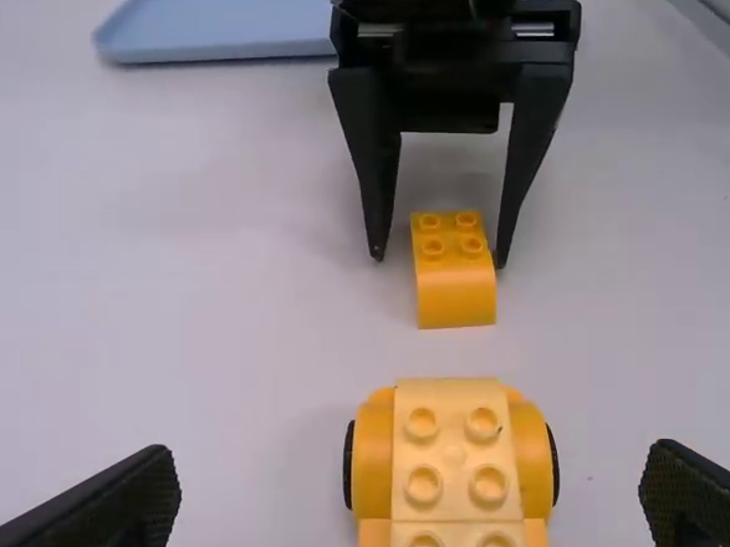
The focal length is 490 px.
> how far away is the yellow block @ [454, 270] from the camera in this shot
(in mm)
About 194 millimetres
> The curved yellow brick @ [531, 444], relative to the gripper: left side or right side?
Right
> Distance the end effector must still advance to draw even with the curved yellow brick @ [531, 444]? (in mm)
About 30 millimetres
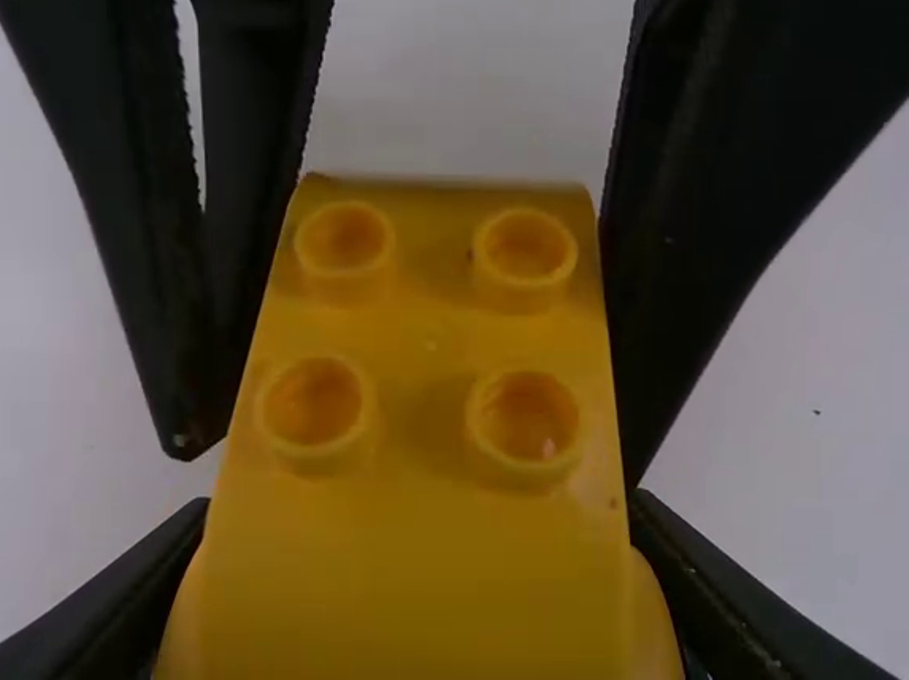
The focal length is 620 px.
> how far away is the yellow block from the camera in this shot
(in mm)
About 50 millimetres
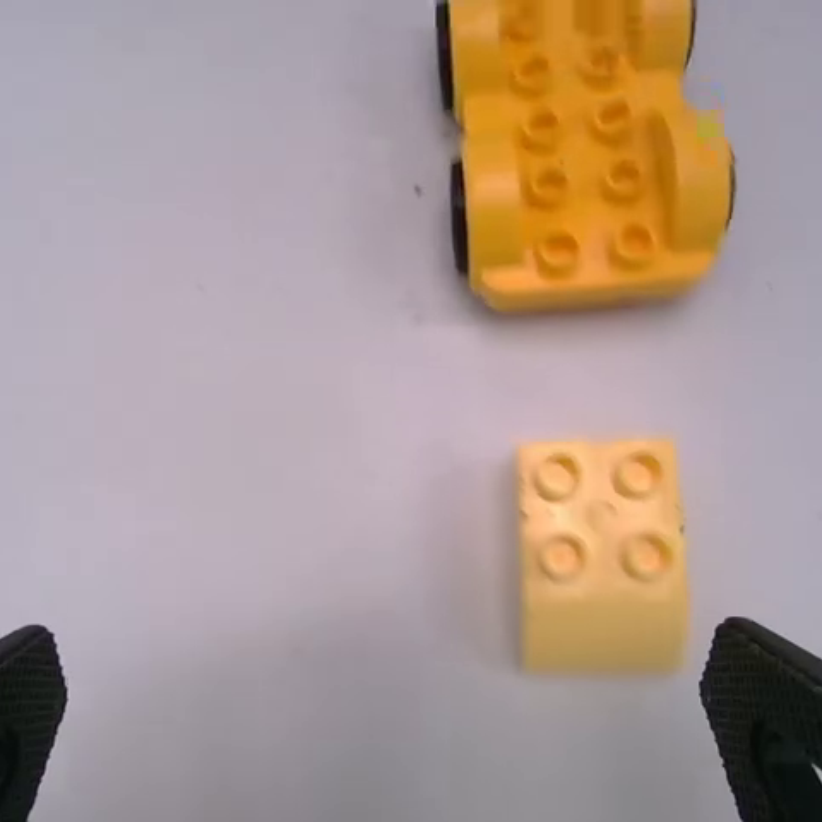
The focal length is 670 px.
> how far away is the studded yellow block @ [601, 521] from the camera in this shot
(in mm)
About 133 millimetres
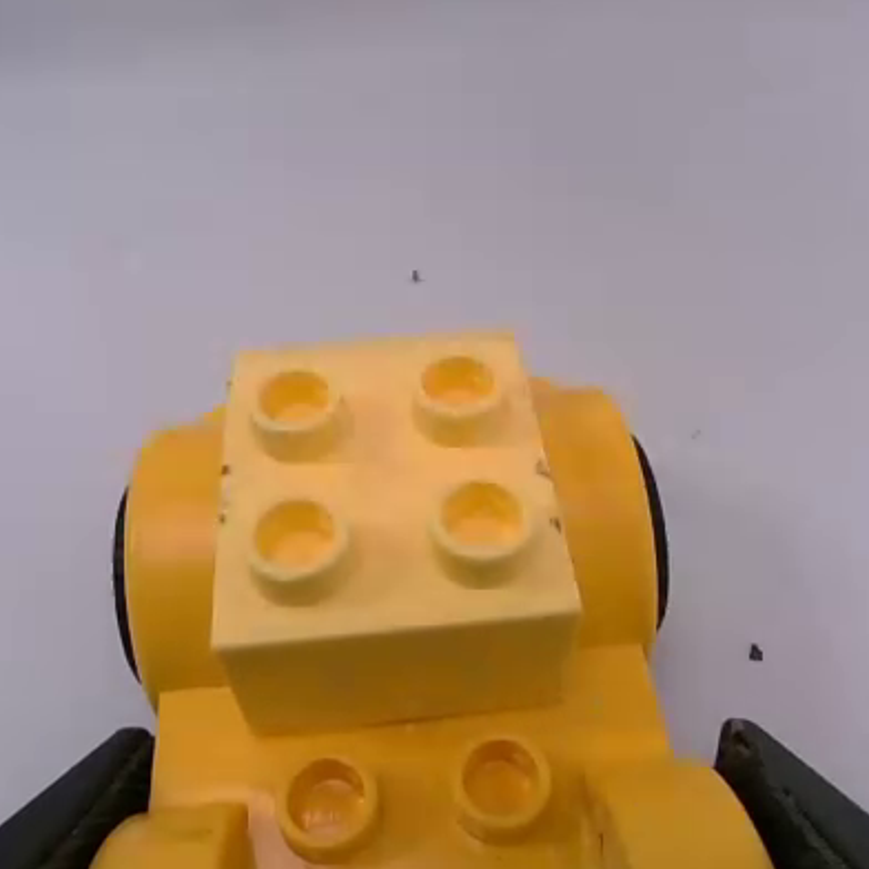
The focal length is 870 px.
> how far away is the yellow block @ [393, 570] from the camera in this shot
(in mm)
About 76 millimetres
